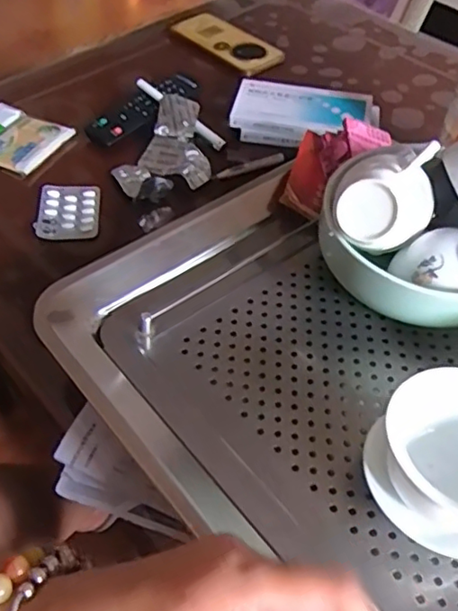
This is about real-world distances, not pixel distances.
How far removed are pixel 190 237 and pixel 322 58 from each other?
0.45 m

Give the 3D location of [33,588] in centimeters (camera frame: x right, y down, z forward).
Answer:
(-7.3, 10.6, 21.3)

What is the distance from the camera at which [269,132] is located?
692 mm

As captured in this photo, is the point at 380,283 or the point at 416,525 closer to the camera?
the point at 416,525

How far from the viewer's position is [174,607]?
0.20 metres

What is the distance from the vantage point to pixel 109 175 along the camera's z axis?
0.64 metres

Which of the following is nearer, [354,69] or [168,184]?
[168,184]

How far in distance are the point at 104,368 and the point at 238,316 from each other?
0.368ft

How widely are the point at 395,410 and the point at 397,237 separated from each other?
0.482ft

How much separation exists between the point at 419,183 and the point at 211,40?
51.0 cm

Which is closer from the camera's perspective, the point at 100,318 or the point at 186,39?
the point at 100,318

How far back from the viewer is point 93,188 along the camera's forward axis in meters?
0.62

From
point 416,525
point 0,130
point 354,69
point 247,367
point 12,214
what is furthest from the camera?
point 354,69

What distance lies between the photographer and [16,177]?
63.2cm

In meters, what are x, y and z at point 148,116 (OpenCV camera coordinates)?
(-0.095, -0.219, 0.683)

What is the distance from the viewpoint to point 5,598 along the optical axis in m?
0.21

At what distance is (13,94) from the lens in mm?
743

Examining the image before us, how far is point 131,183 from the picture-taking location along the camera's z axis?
0.62 m

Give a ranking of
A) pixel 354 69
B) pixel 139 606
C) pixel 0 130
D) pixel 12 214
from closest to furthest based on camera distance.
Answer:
1. pixel 139 606
2. pixel 12 214
3. pixel 0 130
4. pixel 354 69

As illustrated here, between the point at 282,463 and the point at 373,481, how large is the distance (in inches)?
2.28

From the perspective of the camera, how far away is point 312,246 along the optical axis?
1.733 feet

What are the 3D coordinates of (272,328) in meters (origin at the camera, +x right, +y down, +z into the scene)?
(0.033, 0.018, 0.461)

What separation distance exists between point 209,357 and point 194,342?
0.056ft
